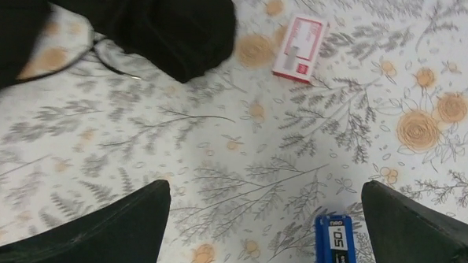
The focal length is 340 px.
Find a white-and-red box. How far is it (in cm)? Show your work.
Location: (307, 28)
Edges: (283, 41), (317, 53)
Size in the image = √((317 - 283)² + (53 - 41)²) = 36 px
Physical size ≈ 3.6 cm
Distance from the camera = focal length · physical size / size in the image = 340 · 3.6 / 36 = 34.0 cm
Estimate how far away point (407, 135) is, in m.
0.324
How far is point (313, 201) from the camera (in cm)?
31.7
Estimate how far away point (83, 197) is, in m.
0.333
